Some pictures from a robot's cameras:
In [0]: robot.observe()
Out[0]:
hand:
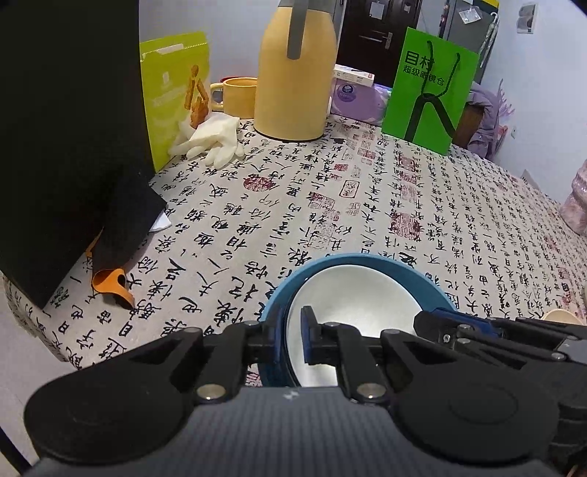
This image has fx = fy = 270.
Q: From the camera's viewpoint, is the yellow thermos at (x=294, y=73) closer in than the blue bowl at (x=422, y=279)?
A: No
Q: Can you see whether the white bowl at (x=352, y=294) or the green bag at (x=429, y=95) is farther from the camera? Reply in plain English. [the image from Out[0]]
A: The more distant is the green bag.
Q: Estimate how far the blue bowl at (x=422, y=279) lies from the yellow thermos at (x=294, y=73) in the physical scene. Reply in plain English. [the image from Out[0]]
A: Approximately 38.6 cm.
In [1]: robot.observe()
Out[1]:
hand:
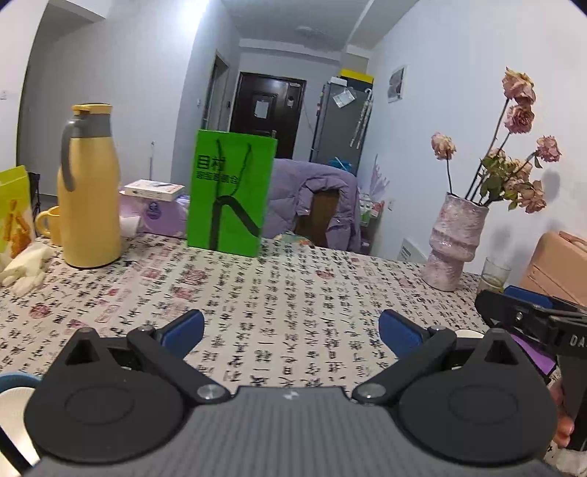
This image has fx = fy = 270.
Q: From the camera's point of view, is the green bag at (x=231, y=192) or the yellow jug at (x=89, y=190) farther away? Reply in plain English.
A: The green bag, by depth.
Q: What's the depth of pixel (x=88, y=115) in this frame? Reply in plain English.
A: About 35.6 cm.
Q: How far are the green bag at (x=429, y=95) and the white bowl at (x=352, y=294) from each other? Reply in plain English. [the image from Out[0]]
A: Around 56.4 cm.
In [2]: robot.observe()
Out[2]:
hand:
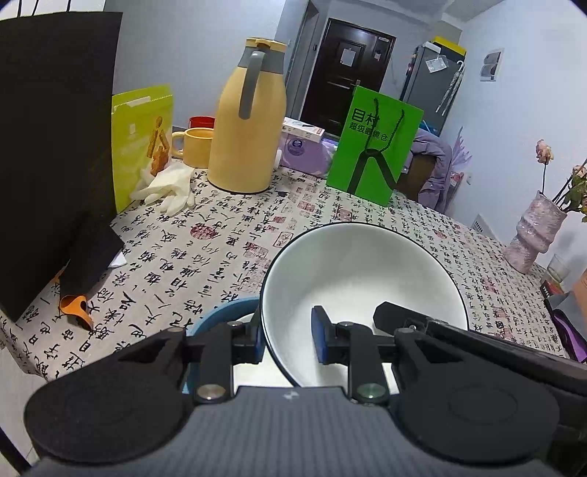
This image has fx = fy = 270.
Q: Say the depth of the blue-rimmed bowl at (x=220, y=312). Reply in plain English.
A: About 23.7 cm.
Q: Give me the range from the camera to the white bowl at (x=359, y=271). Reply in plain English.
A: That's 17.9 cm.
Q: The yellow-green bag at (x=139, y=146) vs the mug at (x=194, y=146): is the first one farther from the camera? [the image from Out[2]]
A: No
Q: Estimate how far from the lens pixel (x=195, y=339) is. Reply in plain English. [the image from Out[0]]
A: Roughly 8.9 cm.
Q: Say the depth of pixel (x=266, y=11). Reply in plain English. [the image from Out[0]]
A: The camera is 201.8 cm from pixel (x=266, y=11).
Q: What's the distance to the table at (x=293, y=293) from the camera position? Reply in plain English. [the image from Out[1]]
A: 53.1 cm from the camera.
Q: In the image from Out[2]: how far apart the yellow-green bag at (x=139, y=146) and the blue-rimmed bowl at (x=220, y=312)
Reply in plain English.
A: About 36.4 cm.
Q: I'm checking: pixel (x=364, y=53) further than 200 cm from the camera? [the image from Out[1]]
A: Yes
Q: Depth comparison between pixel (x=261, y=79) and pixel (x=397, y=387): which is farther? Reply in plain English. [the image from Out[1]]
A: Pixel (x=261, y=79) is deeper.
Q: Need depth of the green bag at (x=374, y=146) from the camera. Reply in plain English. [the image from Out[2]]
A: The camera is 63.5 cm from the green bag at (x=374, y=146).
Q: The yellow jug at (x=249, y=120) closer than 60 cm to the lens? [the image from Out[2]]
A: Yes
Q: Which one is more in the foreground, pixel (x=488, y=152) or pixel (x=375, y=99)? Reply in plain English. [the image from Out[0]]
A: It looks like pixel (x=375, y=99) is nearer.
